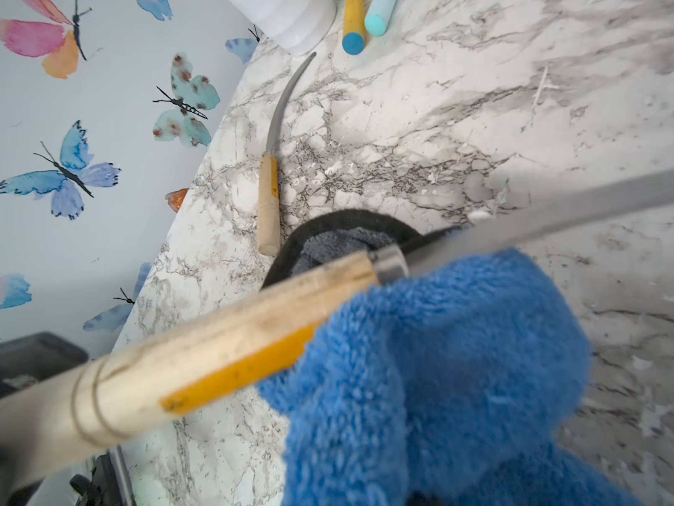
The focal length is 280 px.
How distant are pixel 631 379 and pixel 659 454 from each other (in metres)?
0.027

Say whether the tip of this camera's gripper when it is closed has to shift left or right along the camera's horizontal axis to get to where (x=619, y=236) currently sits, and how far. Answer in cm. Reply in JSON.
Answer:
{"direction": "right", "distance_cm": 14.1}

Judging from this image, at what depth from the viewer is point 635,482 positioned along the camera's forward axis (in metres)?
0.112

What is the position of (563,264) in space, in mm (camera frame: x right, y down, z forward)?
(126, 6, 149)

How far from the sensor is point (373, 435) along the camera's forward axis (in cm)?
5.3

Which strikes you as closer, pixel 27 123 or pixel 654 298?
pixel 654 298

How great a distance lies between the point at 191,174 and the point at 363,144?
438 millimetres

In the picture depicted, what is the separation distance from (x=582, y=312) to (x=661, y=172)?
0.078 metres

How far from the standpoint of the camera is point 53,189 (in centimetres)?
46.2

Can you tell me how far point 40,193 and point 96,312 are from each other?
0.198 m

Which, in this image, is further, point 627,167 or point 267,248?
point 267,248

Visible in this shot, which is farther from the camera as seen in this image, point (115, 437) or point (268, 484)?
point (268, 484)

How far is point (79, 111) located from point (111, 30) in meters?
0.128

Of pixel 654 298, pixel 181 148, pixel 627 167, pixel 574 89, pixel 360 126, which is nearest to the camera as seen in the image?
pixel 654 298

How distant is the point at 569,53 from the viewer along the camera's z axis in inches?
7.16

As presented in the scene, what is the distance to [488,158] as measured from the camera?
195 millimetres

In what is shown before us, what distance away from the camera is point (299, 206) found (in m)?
0.312

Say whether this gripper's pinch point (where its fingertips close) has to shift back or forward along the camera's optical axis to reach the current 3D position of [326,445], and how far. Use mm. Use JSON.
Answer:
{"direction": "back", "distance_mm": 42}

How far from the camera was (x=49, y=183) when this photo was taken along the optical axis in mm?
458

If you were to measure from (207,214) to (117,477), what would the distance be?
0.320 m

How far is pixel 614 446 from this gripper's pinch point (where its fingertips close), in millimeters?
123

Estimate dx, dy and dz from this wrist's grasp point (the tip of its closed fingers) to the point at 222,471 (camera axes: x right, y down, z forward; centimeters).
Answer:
(-10.9, 13.3, 16.7)

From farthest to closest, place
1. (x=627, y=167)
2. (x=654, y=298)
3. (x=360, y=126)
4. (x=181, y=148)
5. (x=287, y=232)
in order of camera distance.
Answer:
(x=181, y=148) → (x=287, y=232) → (x=360, y=126) → (x=627, y=167) → (x=654, y=298)

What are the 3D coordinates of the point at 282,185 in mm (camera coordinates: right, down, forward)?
(-65, -76, 347)

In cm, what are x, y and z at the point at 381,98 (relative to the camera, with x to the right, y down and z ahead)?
(4.6, -14.6, 28.4)

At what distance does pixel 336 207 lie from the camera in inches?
10.82

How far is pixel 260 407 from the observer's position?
0.256 m
